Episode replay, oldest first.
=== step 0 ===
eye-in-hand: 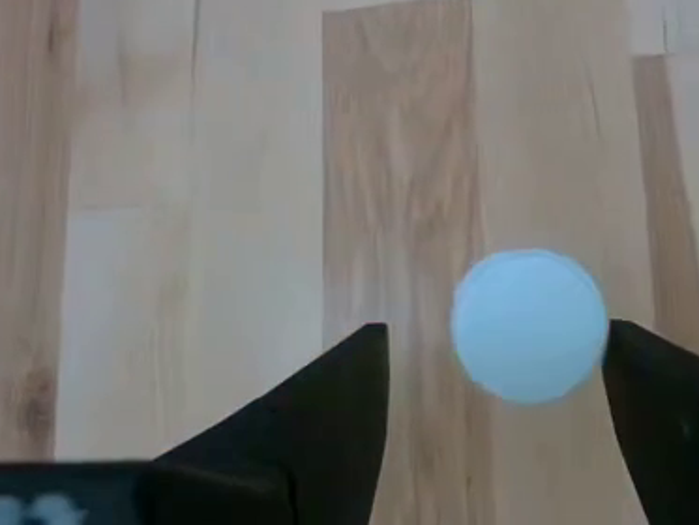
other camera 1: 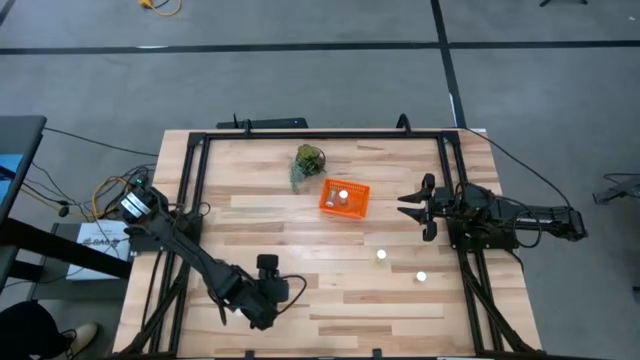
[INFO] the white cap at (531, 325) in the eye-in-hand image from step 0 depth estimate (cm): 10.3
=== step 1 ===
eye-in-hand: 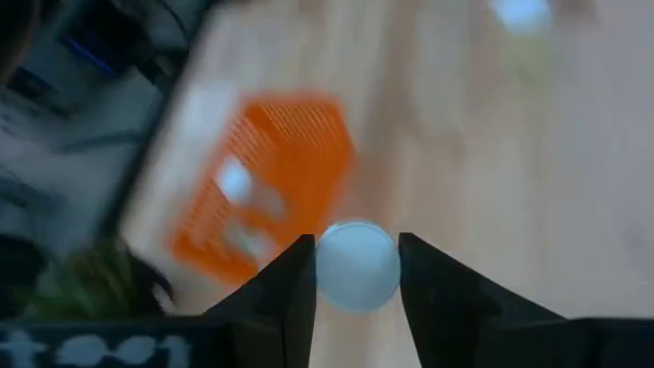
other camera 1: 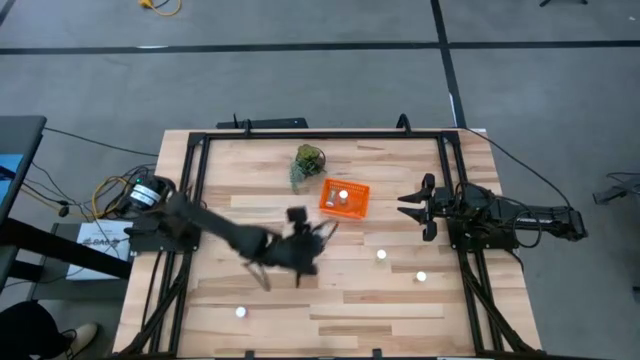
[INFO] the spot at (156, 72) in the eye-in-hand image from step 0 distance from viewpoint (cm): 20.0
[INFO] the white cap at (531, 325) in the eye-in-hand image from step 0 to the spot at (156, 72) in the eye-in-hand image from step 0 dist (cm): 15.1
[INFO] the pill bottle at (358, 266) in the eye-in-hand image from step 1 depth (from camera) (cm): 9.4
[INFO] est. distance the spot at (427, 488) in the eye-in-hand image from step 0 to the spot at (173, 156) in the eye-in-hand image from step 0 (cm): 12.2
